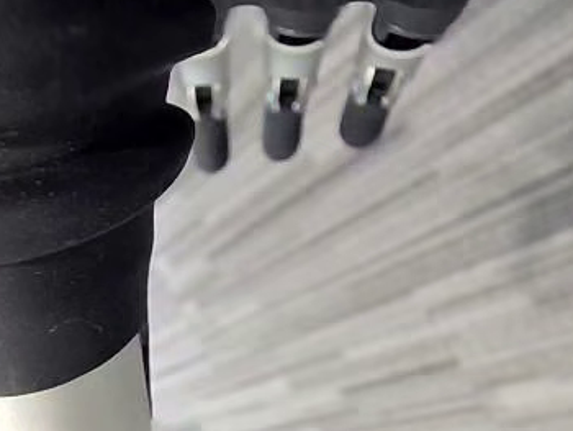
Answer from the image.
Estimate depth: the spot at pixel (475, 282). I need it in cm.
roughly 61.2 cm
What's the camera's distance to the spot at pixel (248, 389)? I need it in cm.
roughly 89.9 cm
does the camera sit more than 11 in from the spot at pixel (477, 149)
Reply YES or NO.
YES
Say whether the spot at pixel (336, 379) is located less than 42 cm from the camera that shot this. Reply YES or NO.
NO
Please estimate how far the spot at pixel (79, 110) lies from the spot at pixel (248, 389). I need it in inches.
roughly 36.0 in
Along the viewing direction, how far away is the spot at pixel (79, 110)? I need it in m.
roughly 0.046 m
